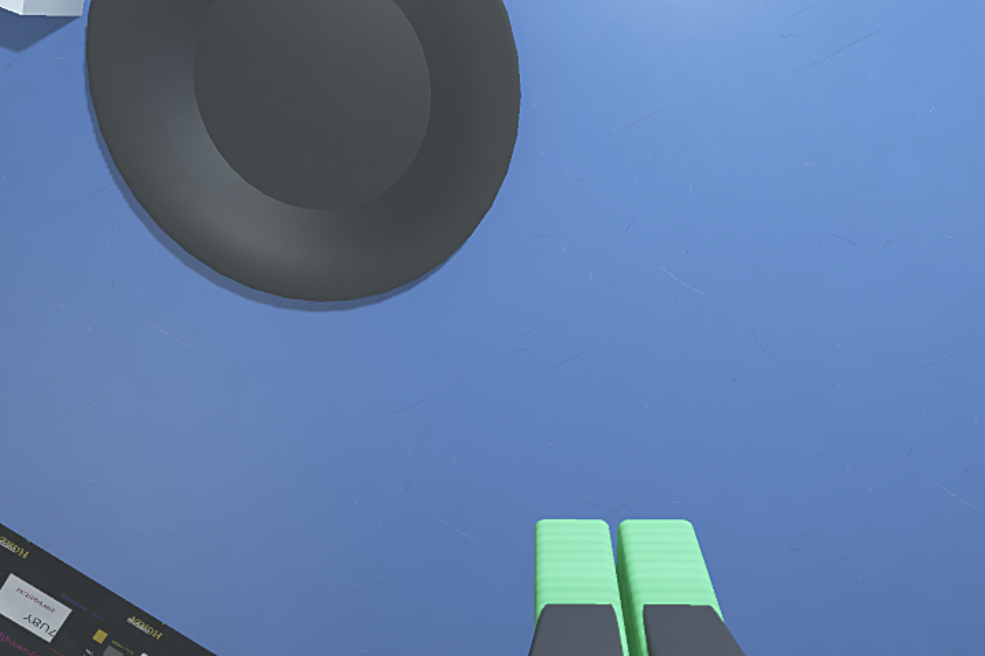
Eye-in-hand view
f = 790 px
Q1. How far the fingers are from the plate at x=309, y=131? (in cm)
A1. 32.8 cm.

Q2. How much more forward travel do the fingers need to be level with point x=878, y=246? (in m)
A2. 0.295 m.

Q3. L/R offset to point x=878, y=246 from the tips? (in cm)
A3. 16.0 cm right.

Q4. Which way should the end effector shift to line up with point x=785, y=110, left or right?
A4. Right.

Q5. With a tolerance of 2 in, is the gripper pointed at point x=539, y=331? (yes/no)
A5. No.

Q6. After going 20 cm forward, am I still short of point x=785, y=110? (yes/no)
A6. Yes.

